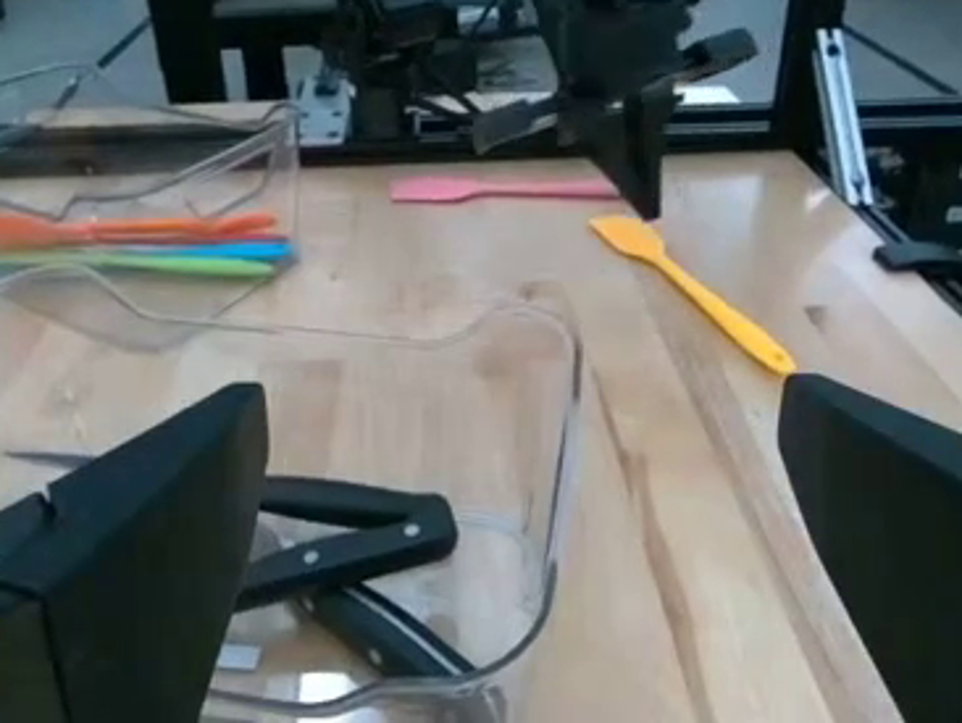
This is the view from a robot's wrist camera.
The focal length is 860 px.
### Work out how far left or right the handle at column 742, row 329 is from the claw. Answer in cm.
16.2 centimeters right

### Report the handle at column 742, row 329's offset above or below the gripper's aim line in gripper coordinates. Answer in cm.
14.8 centimeters down

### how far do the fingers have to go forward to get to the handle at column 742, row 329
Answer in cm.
~34.7 centimeters

